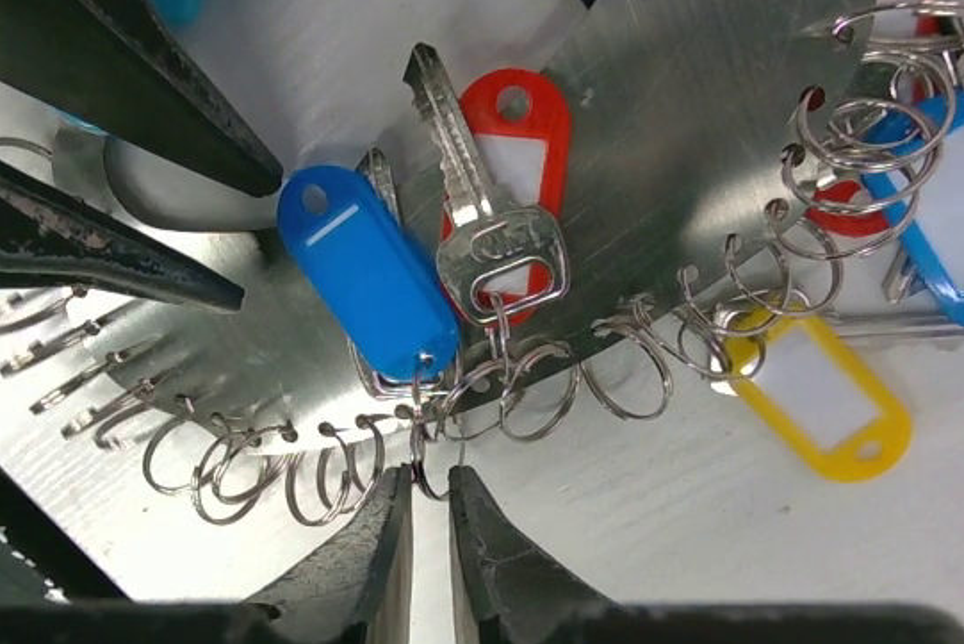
Query: Suppose the picture is reflected across a vertical line. Would the blue-tagged key at [366, 268] then sit to the left or right of the red tag at [517, 111]?
Result: right
Query: If the red tag at [517, 111] slid into the blue tag at [957, 241], which way would the blue tag at [957, 241] get knocked from the camera's view, left or right?
Result: right
Query: Swiping on a touchscreen showing this image from the blue tag at [957, 241] straight over to the blue-tagged key at [366, 268], would the swipe go left or right?
Result: left
